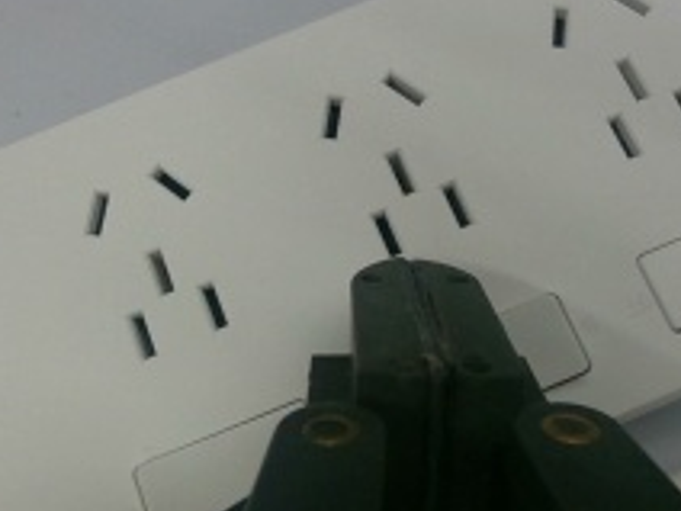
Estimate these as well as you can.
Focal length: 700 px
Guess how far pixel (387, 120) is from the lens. Approximately 123 mm.
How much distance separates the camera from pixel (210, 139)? Approximately 124 mm.
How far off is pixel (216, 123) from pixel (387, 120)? Approximately 30 mm.
